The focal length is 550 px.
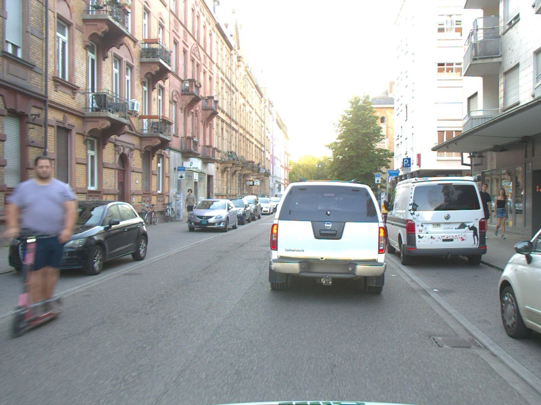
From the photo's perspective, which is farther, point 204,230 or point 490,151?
point 204,230

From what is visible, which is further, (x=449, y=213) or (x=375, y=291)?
(x=449, y=213)

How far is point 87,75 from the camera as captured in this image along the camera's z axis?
21.5 meters

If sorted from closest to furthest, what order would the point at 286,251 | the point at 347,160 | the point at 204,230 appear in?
the point at 286,251 → the point at 204,230 → the point at 347,160

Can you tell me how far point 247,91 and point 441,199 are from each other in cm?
5701

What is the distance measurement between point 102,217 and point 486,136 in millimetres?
14217

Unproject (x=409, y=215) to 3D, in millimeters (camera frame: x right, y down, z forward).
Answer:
(3161, 274, 12252)

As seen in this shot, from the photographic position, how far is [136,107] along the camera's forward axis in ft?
86.1

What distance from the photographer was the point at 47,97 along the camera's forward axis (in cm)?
1812

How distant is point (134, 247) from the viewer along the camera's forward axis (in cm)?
1295

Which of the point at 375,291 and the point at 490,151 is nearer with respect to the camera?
the point at 375,291

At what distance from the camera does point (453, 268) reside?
39.1ft

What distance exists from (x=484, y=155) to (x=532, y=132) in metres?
7.11

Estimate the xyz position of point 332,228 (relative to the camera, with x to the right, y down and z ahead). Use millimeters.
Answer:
(895, 365, 7831)

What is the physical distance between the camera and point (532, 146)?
1858 cm

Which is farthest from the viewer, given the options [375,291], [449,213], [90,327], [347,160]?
[347,160]

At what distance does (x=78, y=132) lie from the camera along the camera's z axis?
20739mm

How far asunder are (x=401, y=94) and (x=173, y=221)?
27410 mm

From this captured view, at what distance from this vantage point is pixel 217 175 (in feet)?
159

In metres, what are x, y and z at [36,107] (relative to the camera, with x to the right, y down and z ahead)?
(-7.49, -2.91, 17.80)

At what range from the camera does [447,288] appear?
31.1ft

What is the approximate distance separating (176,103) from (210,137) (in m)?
10.4

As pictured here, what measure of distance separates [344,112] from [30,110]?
4999 centimetres
